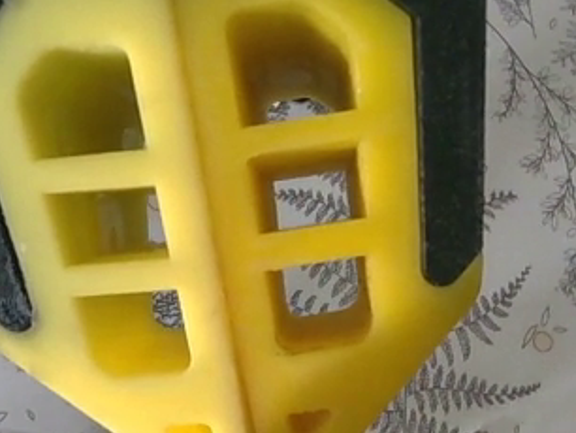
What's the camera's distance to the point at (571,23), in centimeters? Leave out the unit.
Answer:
32.0
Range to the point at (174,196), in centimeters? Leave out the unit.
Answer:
6.9
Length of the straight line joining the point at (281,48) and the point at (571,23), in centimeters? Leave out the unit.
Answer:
28.0
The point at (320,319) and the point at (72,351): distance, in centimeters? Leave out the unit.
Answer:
2.7
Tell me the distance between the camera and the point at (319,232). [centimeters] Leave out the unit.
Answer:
7.2
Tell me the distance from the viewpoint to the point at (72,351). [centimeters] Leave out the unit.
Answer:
7.5
